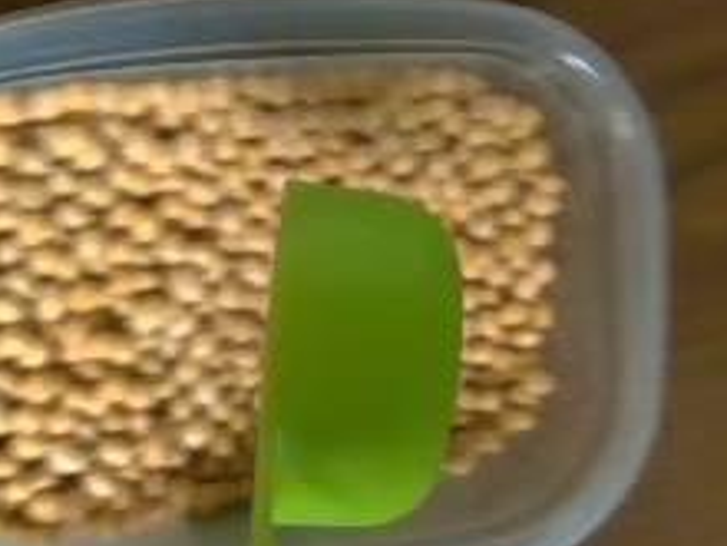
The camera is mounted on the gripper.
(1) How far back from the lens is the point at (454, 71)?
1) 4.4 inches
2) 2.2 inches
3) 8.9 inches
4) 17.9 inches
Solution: 3
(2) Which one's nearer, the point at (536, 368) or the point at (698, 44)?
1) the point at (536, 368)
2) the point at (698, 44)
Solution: 1
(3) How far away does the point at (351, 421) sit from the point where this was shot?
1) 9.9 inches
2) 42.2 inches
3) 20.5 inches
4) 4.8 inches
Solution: 4
